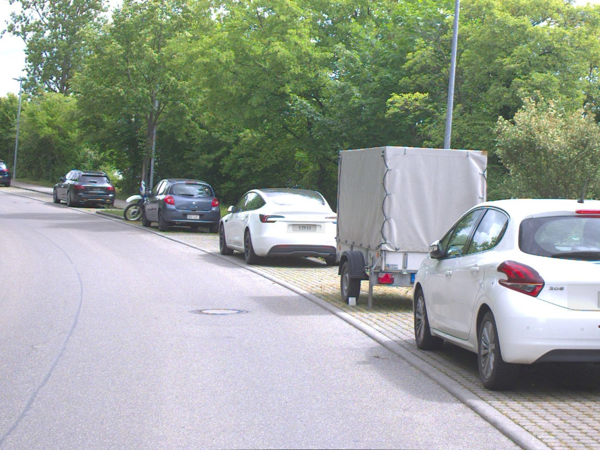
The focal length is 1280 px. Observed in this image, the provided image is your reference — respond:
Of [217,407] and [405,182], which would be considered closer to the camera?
[217,407]

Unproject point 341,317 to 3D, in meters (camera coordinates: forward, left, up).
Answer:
(15.60, -0.50, -1.12)

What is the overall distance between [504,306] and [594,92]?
17.3 metres

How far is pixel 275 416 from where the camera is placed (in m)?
8.98

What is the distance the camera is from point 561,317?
9272mm

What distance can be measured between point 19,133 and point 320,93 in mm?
46811

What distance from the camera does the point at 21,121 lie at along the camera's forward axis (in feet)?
263

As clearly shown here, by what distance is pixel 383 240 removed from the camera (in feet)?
53.4

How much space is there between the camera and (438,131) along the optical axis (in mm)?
28259

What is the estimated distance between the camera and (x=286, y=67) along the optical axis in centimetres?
3667

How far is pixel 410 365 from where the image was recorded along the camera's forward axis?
11.6m

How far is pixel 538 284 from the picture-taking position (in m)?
9.50

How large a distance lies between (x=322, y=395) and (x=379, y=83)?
2226 cm

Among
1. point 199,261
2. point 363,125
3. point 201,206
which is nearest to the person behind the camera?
point 199,261

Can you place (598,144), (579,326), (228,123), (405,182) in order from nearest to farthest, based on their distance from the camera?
(579,326) < (405,182) < (598,144) < (228,123)

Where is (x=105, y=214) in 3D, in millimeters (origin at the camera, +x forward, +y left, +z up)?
(45427, 6864, 360)

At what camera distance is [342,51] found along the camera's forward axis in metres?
35.3

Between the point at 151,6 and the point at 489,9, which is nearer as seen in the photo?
the point at 489,9

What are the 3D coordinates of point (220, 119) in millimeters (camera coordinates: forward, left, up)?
(45931, 2845, 3731)

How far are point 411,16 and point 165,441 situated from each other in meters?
24.2

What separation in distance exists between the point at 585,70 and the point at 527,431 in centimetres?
1815

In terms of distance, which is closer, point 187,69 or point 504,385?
point 504,385

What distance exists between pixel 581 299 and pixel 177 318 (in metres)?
7.04
